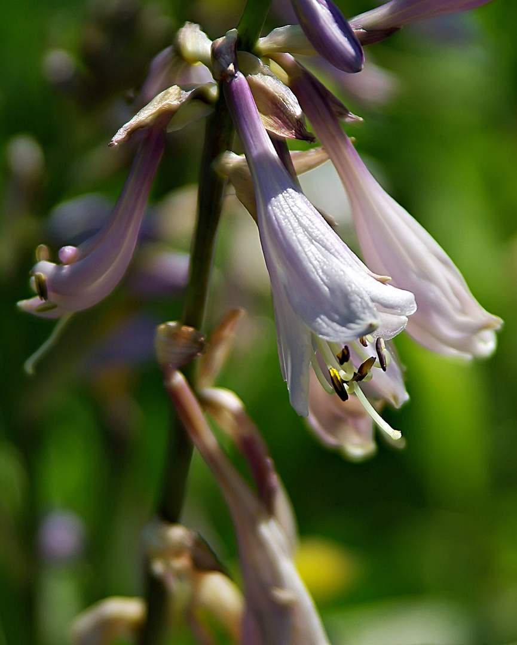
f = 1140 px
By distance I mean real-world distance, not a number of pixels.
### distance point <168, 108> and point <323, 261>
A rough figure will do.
3 centimetres.

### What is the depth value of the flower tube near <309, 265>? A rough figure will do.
15 centimetres.

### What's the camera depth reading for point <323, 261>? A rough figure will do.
15 centimetres.

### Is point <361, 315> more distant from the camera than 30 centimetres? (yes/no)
No.

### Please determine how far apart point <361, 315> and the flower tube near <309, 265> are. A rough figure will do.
1 centimetre.

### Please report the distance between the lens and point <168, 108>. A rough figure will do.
16 centimetres.

